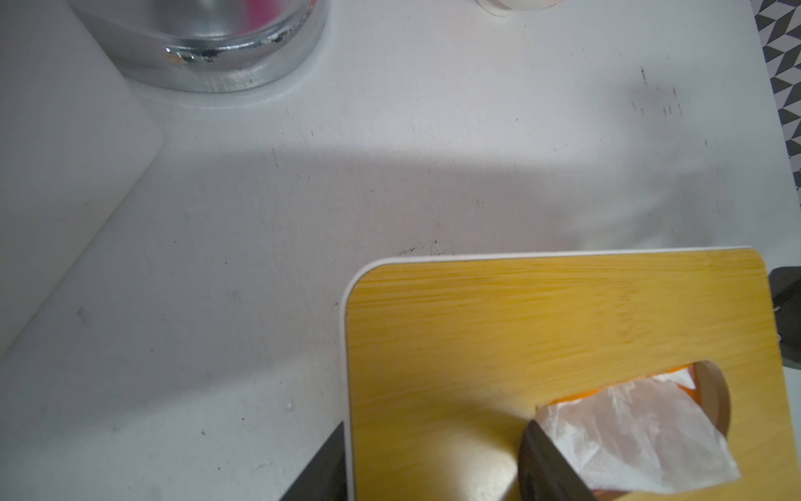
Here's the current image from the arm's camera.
I need to know whether the bamboo-lidded tissue box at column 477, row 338 is less than 2 inches from the hand's fingertips. Reply YES or NO.
Answer: YES
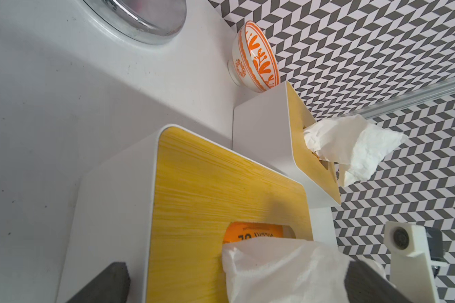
I need to know whether the white tissue box at column 272, row 118 is less than 5 inches from the hand's fingertips. Reply YES or NO.
Answer: NO
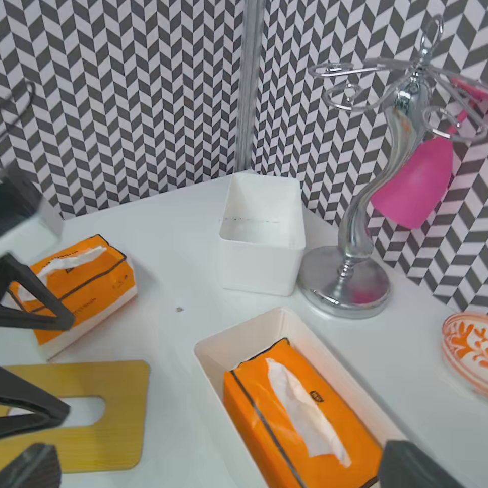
I need to know whether the yellow board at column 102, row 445 is less than 6.1 inches from the hand's fingertips. Reply YES or NO.
Answer: NO
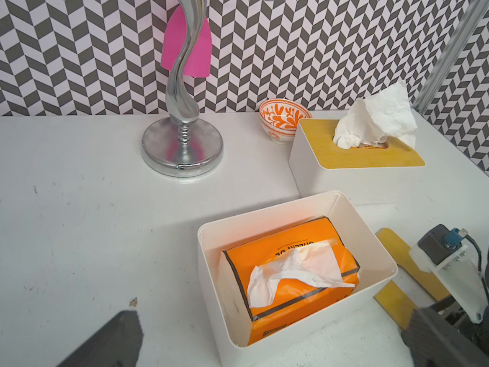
I need to know whether the white tissue box at column 230, row 231 is less than 20 inches from the hand's fingertips. Reply YES or NO.
Answer: YES
